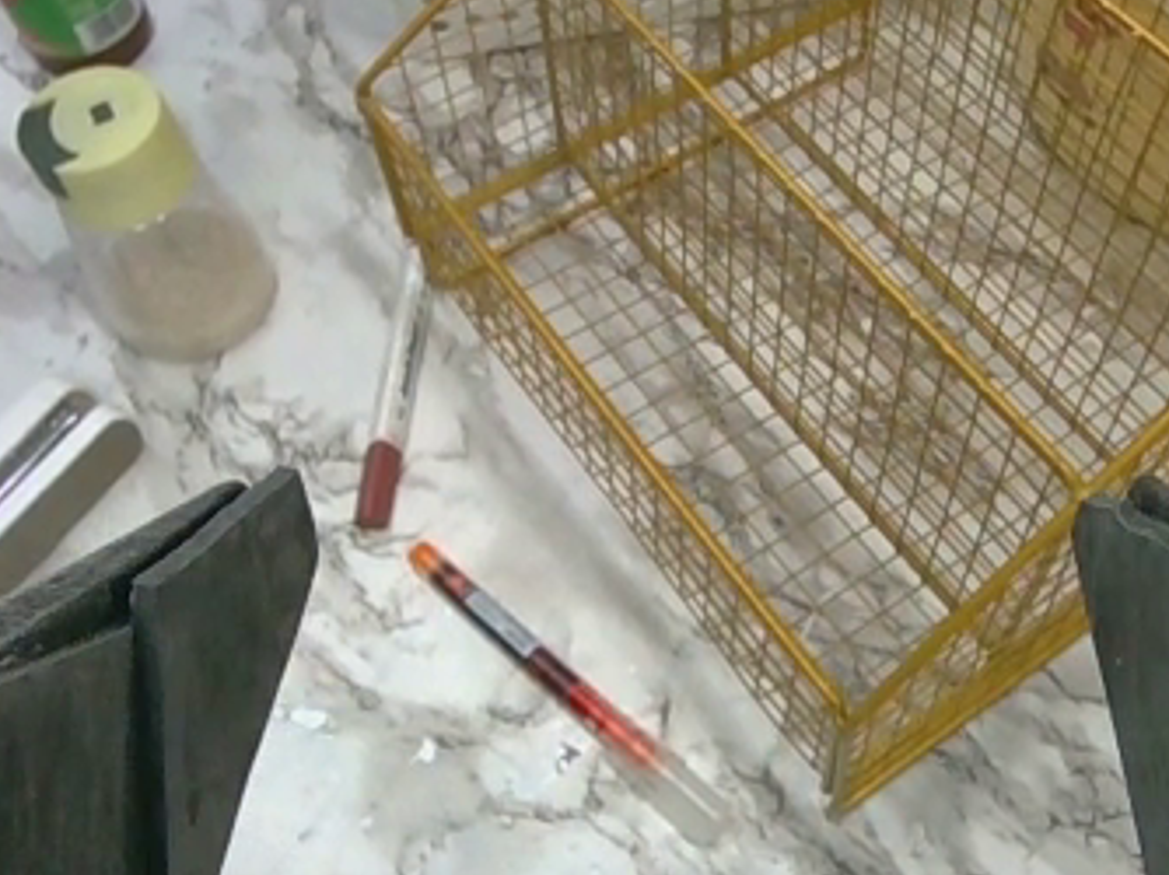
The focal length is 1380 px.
Suppose the image is mirrored so that its top and bottom trade places. Is the yellow-green lid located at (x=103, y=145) then on the right or left side? Format: JSON Answer: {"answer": "left"}
Pulling the yellow-green lid toward the side edge of the photo it's farthest from: left or right? Format: JSON Answer: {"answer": "right"}
